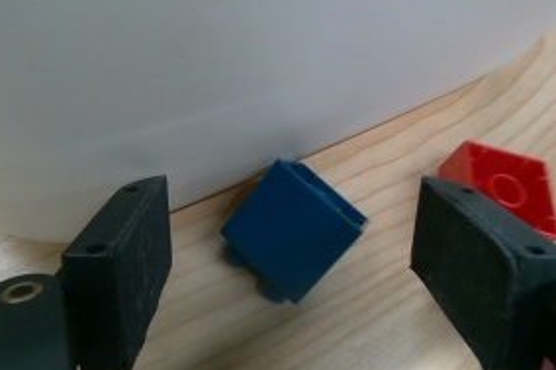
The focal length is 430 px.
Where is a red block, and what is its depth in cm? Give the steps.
Pixel: (508, 186)
Edges: (456, 149), (555, 204)
Size in pixels = √((555 − 456)² + (204 − 149)²) = 113 px
Physical size ≈ 3.7 cm
Distance from the camera = focal length × physical size ÷ size in pixels = 430 × 3.7 ÷ 113 = 14.1 cm
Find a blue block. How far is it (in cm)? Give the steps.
Pixel: (292, 231)
Edges: (249, 195), (328, 269)
Size in pixels = √((328 − 249)² + (269 − 195)²) = 108 px
Physical size ≈ 3.0 cm
Distance from the camera = focal length × physical size ÷ size in pixels = 430 × 3.0 ÷ 108 = 11.9 cm
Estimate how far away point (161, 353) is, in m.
0.12
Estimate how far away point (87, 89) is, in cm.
7.3
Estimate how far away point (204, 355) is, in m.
0.12
